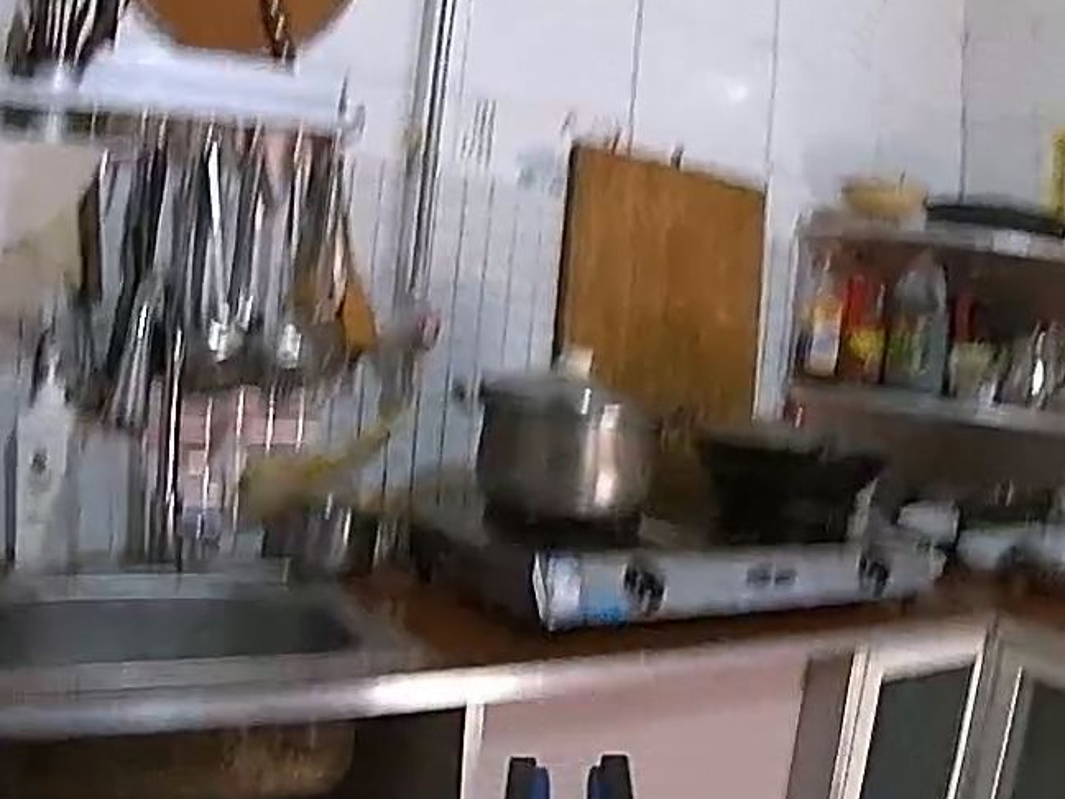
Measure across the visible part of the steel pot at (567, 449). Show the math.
Physical span ≈ 22.8 cm
Edge pixels: (477, 452), (654, 452)
Span in the image = 654 - 477 = 177 px
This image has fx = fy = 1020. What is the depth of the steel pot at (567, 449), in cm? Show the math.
Distance = focal length * physical span / span in the image = 1020 * 22.8 / 177 = 131.4 cm
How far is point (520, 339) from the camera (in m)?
1.626
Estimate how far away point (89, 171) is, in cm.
113.1
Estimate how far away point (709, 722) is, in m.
1.290
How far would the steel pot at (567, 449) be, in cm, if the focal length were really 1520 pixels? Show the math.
Distance = focal length * physical span / span in the image = 1520 * 22.8 / 177 = 195.8 cm
